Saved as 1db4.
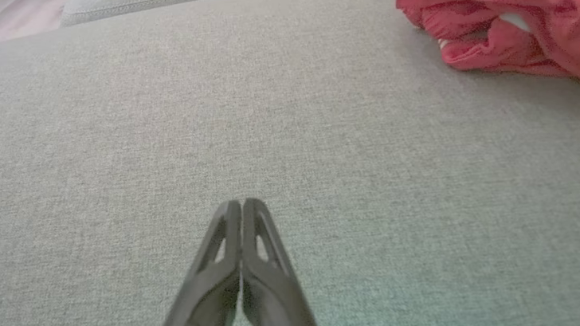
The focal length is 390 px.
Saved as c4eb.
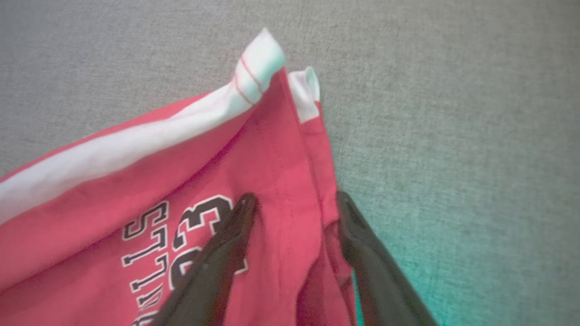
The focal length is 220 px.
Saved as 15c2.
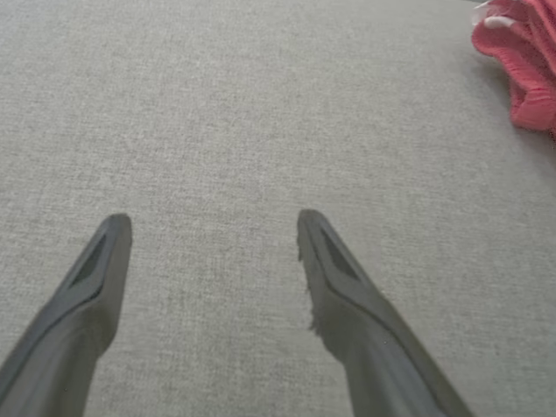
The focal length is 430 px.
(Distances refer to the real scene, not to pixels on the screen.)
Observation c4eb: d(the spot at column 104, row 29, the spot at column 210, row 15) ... 7.0cm
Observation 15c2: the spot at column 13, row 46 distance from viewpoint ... 22.3cm
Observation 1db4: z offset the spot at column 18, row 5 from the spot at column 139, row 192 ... 193.1cm
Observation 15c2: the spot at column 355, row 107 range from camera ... 24.2cm
